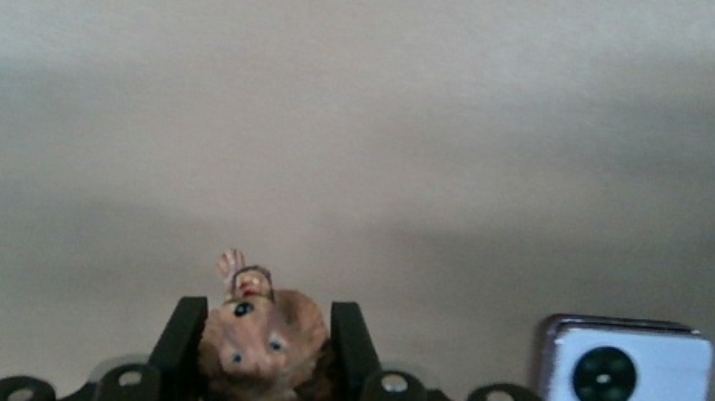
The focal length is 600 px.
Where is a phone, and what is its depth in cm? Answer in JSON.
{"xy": [623, 397], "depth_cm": 27.2}
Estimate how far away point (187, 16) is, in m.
0.270
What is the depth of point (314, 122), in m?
0.275
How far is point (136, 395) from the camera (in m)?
0.111
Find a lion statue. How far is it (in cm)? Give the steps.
Location: (260, 341)
Opposite edges: (200, 371), (335, 386)
Size in pixels = √((335 − 200)² + (386 − 371)²) = 136 px
True size ≈ 2.9 cm
Depth = focal length × true size ÷ size in pixels = 600 × 2.9 ÷ 136 = 12.8 cm
